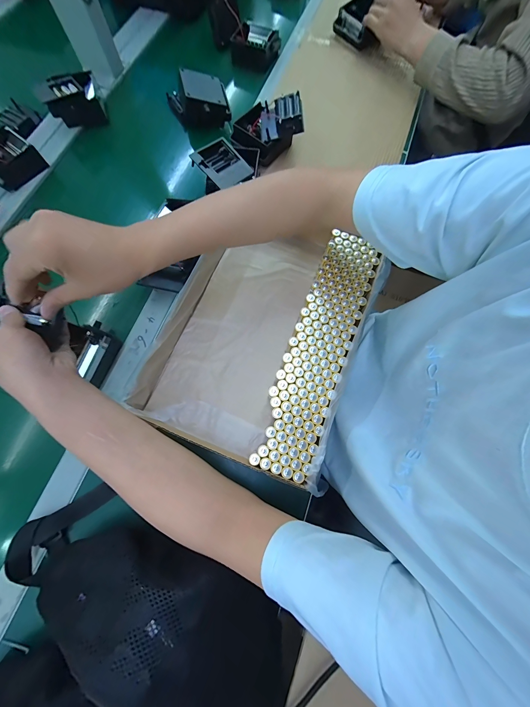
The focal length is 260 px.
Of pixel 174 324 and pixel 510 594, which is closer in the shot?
pixel 510 594

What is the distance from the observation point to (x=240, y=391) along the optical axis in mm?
389

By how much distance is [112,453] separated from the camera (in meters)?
0.267

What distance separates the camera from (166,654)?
0.778 ft

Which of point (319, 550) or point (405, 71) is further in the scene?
point (405, 71)

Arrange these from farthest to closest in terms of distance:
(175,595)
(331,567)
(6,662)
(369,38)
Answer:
(369,38) > (6,662) > (175,595) > (331,567)

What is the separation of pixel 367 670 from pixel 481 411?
0.666ft

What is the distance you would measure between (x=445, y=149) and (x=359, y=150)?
1.327 feet

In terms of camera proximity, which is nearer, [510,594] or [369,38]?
[510,594]

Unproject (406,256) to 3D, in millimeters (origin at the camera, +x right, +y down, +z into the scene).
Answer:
(157, -107, 290)

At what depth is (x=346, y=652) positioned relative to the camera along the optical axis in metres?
0.191

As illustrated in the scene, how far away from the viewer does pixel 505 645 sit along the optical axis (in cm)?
14.7

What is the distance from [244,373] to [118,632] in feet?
0.962

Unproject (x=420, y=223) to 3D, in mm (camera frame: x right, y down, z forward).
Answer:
(148, -124, 249)

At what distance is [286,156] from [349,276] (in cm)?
31.4

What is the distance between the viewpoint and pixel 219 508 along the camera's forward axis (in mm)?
277

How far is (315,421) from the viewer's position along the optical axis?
0.334 m

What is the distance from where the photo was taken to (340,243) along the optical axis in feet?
1.336

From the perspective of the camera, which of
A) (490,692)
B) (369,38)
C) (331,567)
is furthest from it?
(369,38)

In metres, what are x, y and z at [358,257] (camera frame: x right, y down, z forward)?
(0.144, -0.148, 0.402)

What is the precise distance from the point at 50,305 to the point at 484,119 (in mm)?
808

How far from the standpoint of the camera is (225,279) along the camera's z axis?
44.0 centimetres

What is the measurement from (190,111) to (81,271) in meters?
0.484
